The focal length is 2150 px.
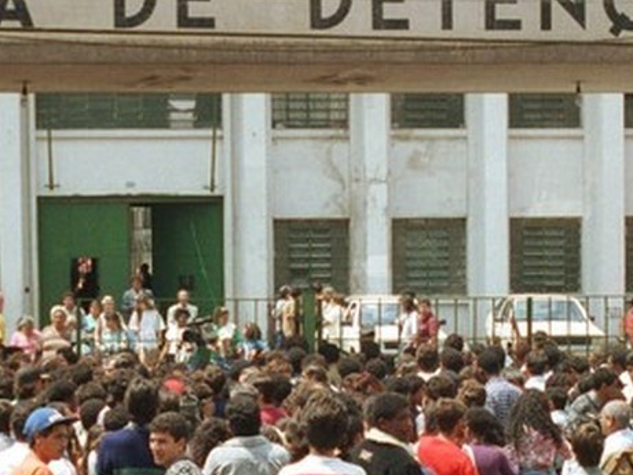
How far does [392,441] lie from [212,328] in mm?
21170

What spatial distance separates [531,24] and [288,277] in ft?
65.0

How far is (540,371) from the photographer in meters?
19.0

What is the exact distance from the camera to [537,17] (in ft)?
87.4

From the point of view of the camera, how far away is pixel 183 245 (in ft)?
151

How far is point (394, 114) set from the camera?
4651 centimetres

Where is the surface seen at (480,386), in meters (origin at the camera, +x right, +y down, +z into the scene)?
(1.26, 1.14, 16.49)

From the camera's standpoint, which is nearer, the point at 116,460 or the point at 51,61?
the point at 116,460

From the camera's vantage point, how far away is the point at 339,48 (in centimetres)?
2612

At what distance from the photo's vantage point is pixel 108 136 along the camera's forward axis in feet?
148

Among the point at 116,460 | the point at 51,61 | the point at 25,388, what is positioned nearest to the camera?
the point at 116,460

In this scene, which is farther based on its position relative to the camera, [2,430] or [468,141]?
[468,141]

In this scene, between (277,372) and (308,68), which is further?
(308,68)

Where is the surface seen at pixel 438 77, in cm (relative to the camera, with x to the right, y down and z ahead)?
(159, -209, 2832)

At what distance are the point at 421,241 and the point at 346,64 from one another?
2047 centimetres

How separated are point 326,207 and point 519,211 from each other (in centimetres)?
427

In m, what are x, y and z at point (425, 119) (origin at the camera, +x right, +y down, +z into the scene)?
(2.36, -2.56, 46.74)

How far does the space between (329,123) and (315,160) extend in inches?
34.2

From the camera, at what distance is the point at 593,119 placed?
47092 mm

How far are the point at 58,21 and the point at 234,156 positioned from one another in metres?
20.4

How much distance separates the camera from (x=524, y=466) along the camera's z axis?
50.3 ft

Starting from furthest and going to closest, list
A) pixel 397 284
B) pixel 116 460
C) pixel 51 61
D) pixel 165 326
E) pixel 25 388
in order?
1. pixel 397 284
2. pixel 165 326
3. pixel 51 61
4. pixel 25 388
5. pixel 116 460

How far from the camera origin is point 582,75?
28.4m
